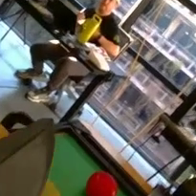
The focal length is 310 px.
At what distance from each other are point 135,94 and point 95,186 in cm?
280.0

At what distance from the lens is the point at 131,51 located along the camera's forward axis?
11.168 feet

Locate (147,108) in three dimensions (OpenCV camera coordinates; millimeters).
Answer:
(553, 113, 3390)

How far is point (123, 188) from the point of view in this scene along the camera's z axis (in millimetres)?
801

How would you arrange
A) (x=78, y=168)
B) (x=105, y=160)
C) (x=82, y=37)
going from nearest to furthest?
(x=78, y=168)
(x=105, y=160)
(x=82, y=37)

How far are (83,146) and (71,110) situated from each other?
1629mm

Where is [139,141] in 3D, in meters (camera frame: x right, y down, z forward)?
(0.456, 0.478, 3.394)

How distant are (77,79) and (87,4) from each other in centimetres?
113.0

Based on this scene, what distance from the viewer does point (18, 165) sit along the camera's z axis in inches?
3.34

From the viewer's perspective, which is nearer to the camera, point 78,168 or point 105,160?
point 78,168

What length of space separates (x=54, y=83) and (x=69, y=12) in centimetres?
71.7

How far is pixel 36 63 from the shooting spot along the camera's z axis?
293.1cm

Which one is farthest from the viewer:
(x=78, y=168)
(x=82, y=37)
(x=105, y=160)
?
(x=82, y=37)

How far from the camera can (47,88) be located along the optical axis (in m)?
2.908

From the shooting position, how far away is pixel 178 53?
3.244 meters

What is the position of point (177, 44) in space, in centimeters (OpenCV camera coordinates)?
(85.3, -57.5, 323.8)

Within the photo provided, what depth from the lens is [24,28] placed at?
3.557 meters

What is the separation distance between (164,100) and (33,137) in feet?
10.905

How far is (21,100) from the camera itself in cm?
269.5

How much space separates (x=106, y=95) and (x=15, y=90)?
1106 mm

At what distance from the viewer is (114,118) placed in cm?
346.0
